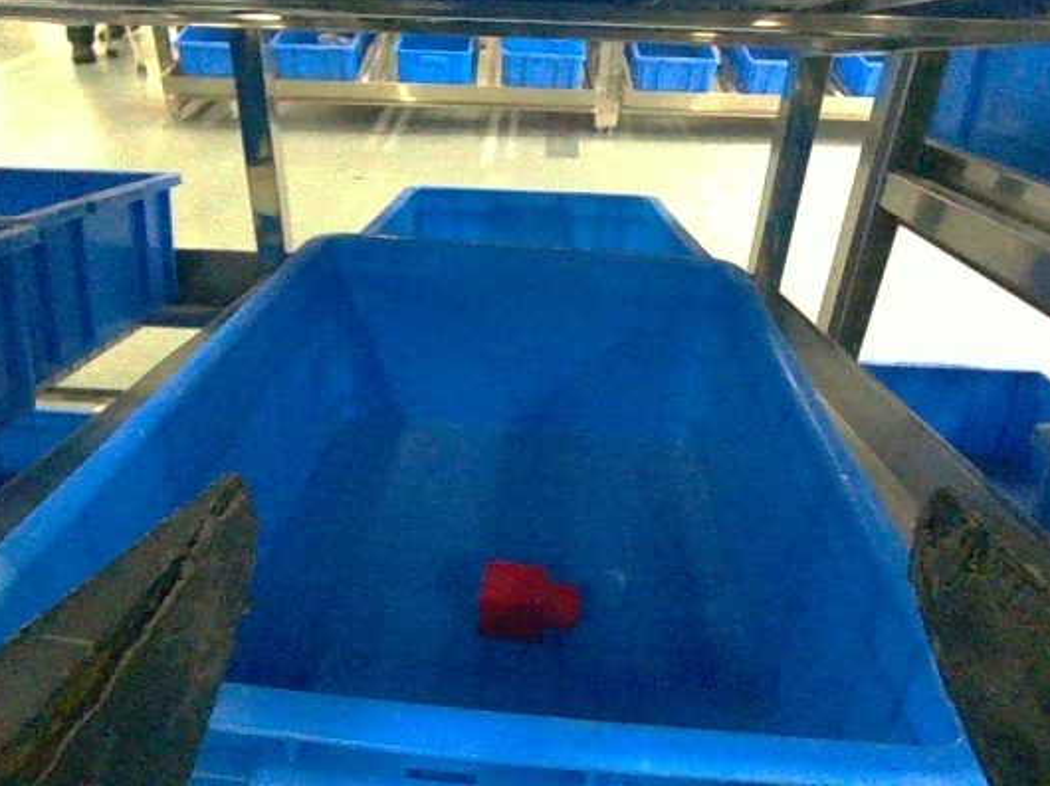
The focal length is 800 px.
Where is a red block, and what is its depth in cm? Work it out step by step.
Pixel: (525, 598)
Opposite edges: (526, 642), (533, 565)
Size in the image = √((533 − 526)² + (642 − 565)²) = 77 px
Real size ≈ 4.4 cm
Distance = focal length × real size / size in the image = 800 × 4.4 / 77 = 45.7 cm
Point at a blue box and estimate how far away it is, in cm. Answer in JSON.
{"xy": [537, 430], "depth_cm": 66.4}
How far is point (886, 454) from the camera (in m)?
0.667
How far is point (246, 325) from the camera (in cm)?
46.7
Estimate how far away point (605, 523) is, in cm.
56.7
